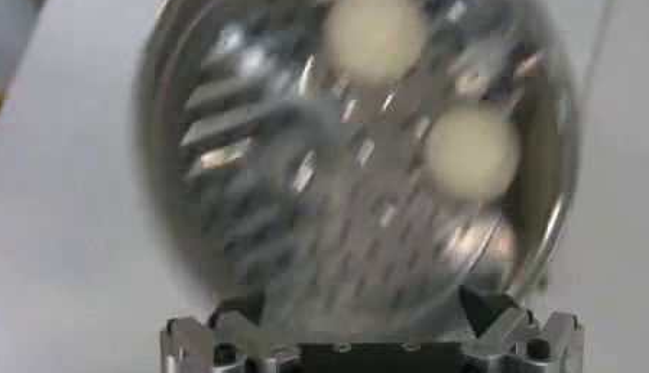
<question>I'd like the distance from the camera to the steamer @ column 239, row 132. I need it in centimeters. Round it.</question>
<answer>The steamer @ column 239, row 132 sits about 34 centimeters away.</answer>
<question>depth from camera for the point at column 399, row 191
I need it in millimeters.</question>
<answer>That's 373 millimeters.</answer>
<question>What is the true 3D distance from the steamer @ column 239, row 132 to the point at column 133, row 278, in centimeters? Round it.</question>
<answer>About 21 centimeters apart.</answer>
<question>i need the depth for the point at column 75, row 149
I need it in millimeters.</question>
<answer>459 millimeters, roughly.</answer>
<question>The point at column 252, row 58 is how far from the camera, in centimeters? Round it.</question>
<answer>Maybe 35 centimeters.</answer>
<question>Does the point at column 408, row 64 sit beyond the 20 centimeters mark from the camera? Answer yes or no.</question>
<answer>yes</answer>
